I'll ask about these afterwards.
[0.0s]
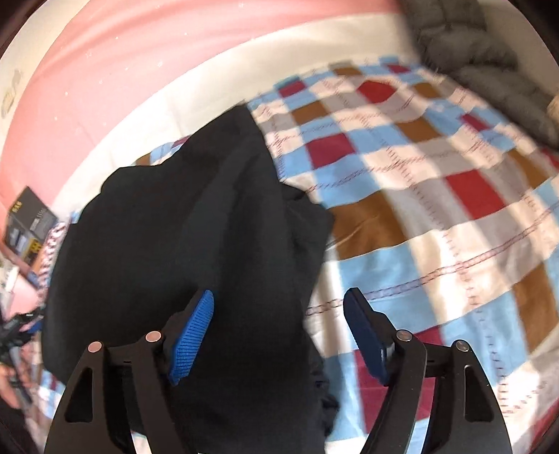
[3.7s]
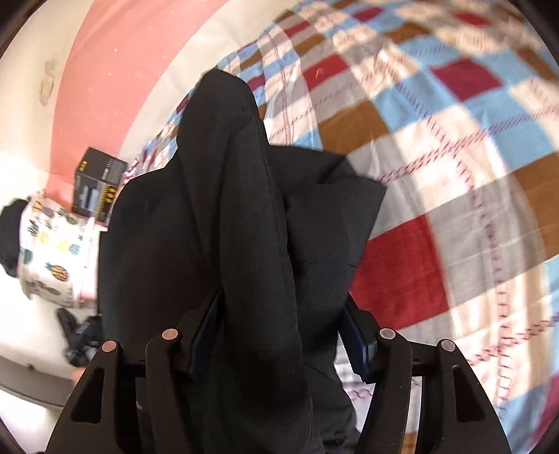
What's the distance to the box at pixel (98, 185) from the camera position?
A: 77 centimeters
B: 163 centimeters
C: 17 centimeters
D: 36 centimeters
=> A
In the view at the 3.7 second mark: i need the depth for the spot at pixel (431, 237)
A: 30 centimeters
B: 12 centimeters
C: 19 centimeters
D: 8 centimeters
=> B
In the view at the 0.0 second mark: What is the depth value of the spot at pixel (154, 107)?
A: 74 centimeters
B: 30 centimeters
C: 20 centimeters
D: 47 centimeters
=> D
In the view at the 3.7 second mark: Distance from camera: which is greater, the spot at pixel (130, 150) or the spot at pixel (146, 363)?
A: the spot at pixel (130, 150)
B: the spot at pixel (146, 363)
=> A
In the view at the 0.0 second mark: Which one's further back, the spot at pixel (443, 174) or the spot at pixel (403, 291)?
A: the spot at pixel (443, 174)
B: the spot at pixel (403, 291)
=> A
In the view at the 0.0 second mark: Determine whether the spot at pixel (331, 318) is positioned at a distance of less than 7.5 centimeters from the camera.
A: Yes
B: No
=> B
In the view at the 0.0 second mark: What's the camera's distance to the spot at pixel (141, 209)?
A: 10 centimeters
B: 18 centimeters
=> B
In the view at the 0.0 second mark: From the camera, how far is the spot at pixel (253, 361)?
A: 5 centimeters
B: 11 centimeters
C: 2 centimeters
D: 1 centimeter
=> B
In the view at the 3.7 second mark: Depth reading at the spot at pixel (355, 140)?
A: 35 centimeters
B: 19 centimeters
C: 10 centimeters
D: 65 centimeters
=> B
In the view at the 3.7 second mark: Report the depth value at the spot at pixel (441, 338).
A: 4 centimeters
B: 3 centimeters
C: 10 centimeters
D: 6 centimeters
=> C
